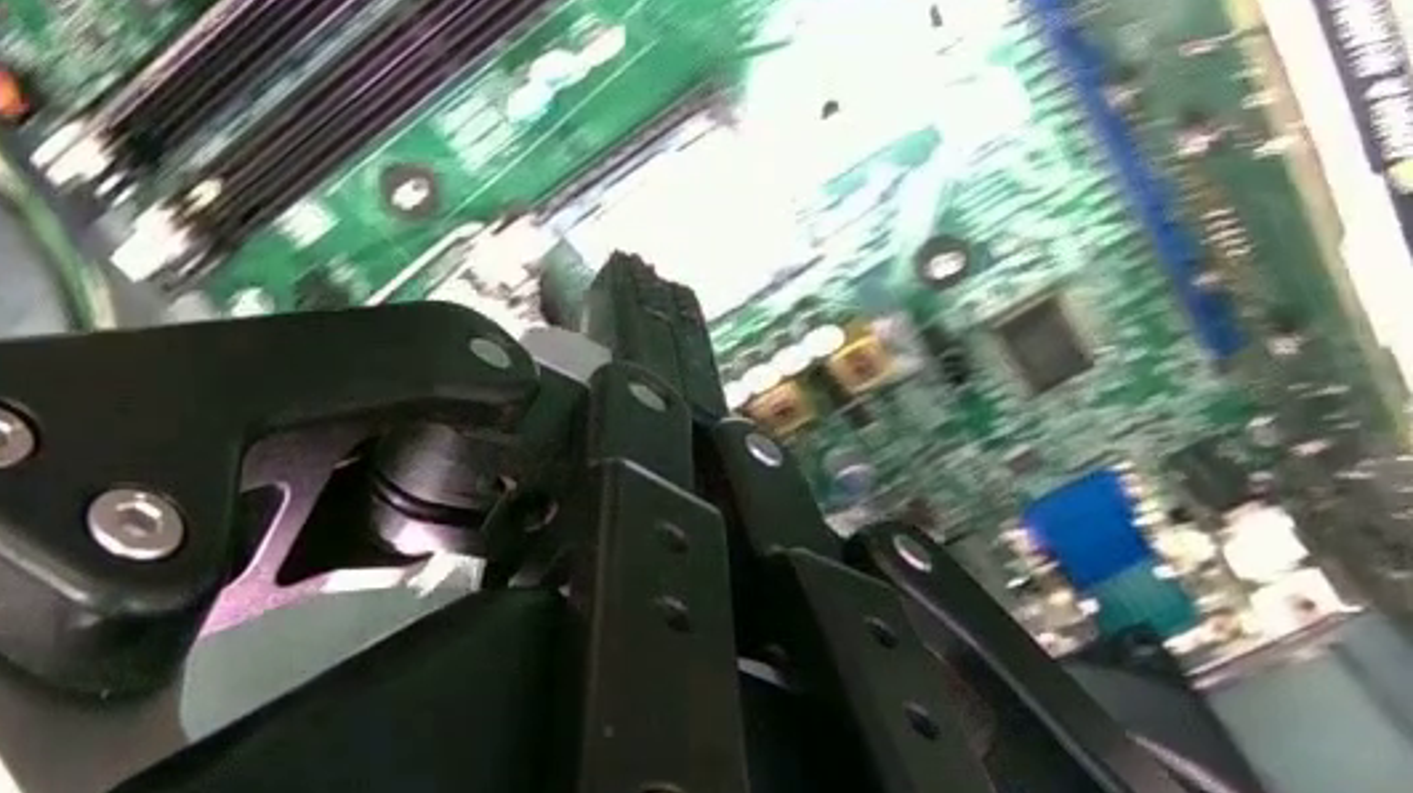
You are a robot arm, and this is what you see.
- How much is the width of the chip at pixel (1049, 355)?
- About 0.014 metres, judging by the image.
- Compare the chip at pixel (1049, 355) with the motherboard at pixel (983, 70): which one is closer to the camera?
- The nearer one is the motherboard.
